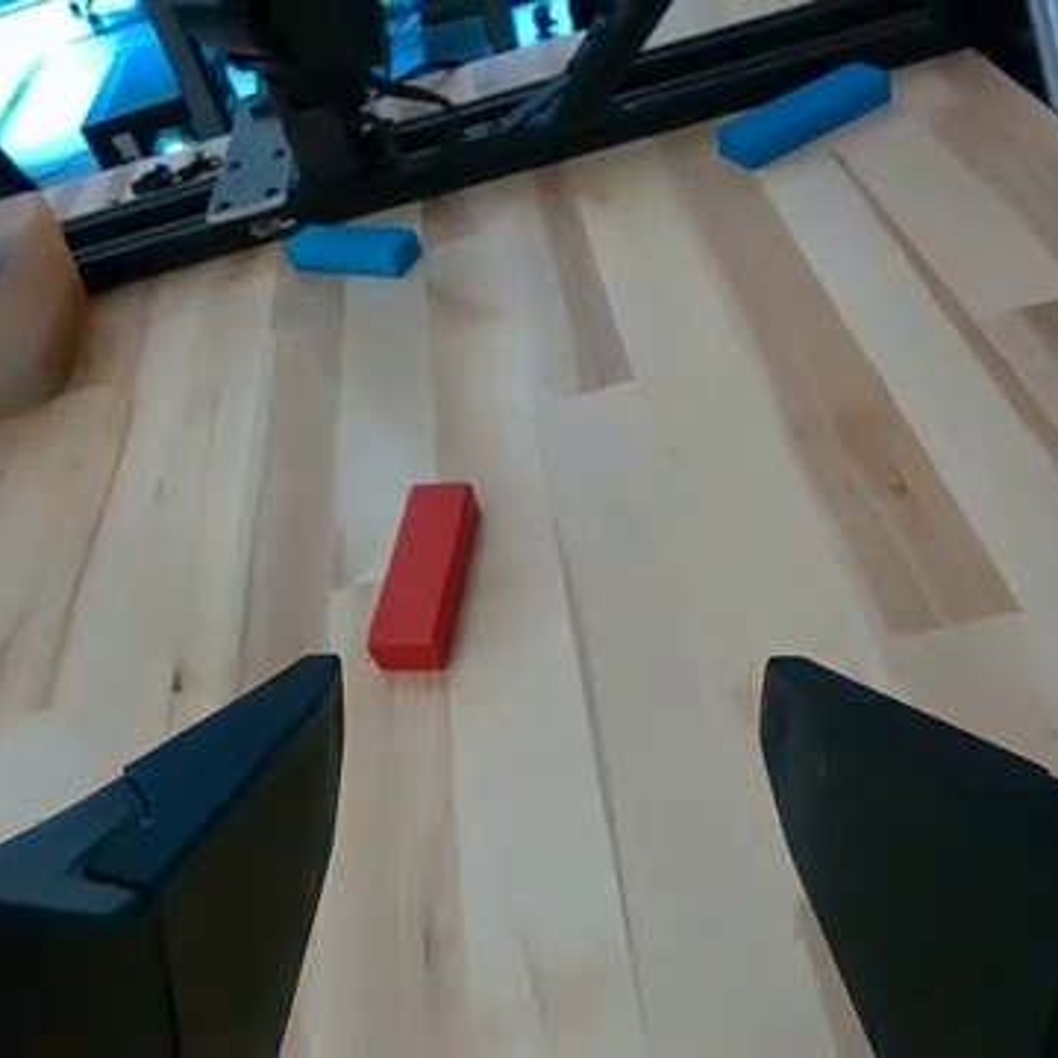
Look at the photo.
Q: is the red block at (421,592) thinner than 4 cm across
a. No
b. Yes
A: b.
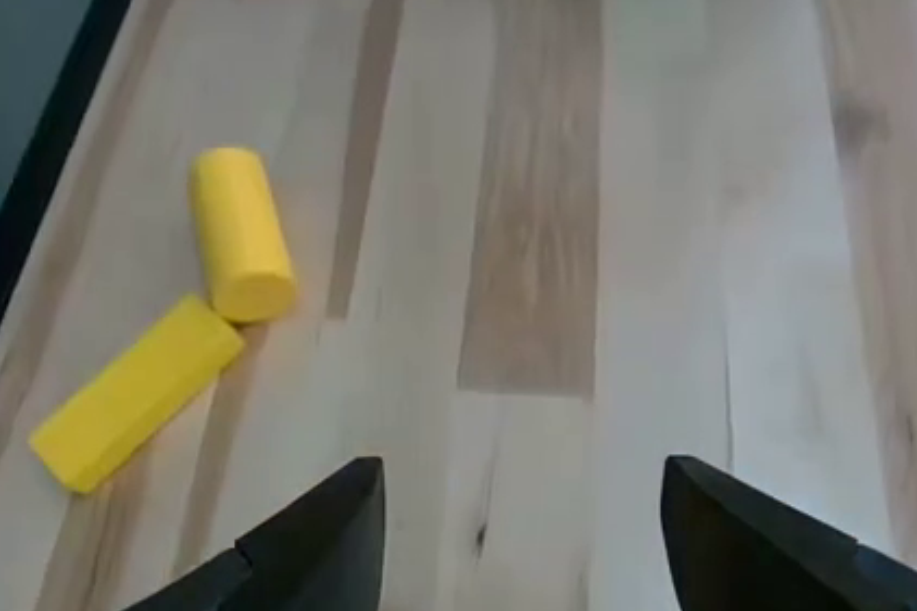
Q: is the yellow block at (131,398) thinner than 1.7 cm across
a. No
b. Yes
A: a.
